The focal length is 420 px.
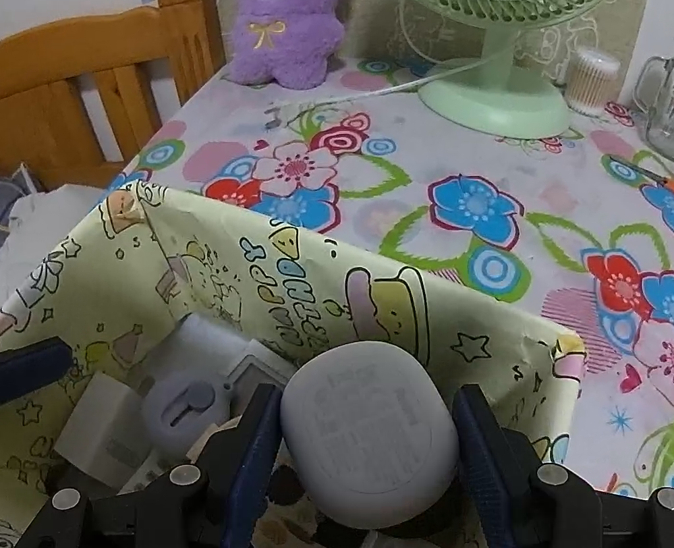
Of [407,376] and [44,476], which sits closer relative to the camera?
[407,376]

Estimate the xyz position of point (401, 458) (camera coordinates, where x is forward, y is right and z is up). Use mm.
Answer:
(94, 15, -45)

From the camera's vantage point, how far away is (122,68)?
1.702ft

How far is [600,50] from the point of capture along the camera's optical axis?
1.220 feet

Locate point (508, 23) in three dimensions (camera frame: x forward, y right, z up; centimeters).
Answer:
(27.5, 13.6, 20.8)

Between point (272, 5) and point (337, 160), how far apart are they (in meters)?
0.208

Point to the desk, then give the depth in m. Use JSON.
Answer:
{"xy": [574, 206], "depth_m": 0.294}

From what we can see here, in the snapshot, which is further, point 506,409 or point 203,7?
point 203,7

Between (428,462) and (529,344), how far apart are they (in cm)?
5.1

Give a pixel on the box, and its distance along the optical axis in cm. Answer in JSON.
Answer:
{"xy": [372, 293], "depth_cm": 13.7}

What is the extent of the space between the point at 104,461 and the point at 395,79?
462 mm

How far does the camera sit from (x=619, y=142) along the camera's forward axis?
36.6 centimetres

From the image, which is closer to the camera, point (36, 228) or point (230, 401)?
point (230, 401)

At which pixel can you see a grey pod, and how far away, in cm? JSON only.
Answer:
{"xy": [372, 435], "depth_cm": 9.8}

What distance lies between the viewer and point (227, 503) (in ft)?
0.232

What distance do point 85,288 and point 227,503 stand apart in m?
0.131

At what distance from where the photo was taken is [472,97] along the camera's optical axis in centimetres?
37.4

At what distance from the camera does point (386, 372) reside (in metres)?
0.109

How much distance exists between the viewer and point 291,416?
0.106 metres

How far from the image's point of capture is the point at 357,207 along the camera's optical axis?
29.7cm
